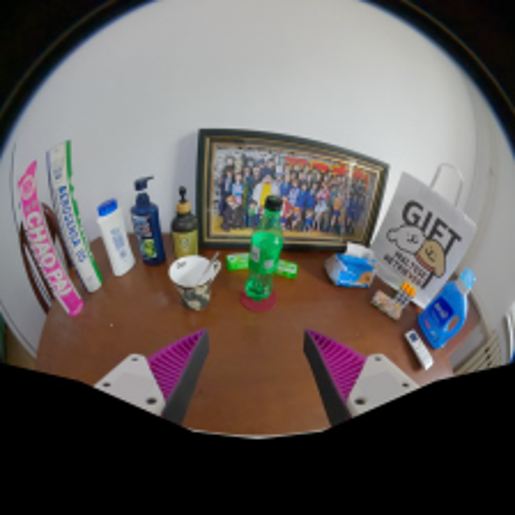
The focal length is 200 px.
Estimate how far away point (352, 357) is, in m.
0.101
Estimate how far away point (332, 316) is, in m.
0.460
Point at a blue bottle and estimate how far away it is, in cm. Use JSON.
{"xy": [145, 214], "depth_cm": 42.1}
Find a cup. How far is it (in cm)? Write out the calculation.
Position in the image: (185, 272)
Endpoints: (183, 301), (199, 255)
Size in pixels = sqrt((199 - 183)**2 + (301 - 255)**2) = 49 px
Physical size ~ 10.6 cm
Depth = focal length * physical size / size in pixels = 200 * 10.6 / 49 = 43.3 cm
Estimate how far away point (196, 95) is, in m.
0.400
